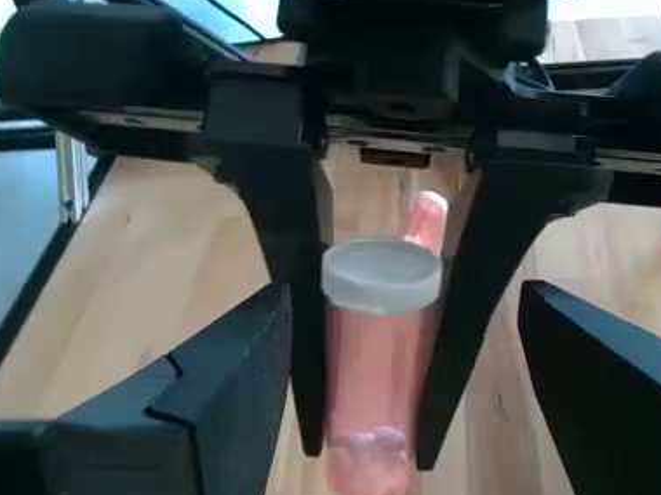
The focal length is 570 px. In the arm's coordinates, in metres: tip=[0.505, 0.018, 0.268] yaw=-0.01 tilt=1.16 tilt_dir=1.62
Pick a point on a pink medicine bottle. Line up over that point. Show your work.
Pink medicine bottle: pixel (376, 372)
Where the gripper would land: (431, 419)
Error right in the picture ~ -0.012 m
Error up in the picture ~ 0.006 m
Picture right, in the arm's axes = (cos(yaw), sin(yaw)) = (cos(-0.01), sin(-0.01)) = (1.000, -0.010)
Picture up, in the arm's axes = (-sin(yaw), cos(yaw)) = (0.010, 1.000)
Move = error right * picture right + error up * picture up = -0.012 * (1.000, -0.010) + 0.006 * (0.010, 1.000) = (-0.012, 0.006) m
Goal = tip + move = (0.505, 0.018) + (-0.012, 0.006) = (0.493, 0.024) m
Distance to move = sqrt((-0.012)**2 + 0.006**2) = 0.013 m
Lined up before the move (within 0.02 m)? 0.013 < 0.02, so yes
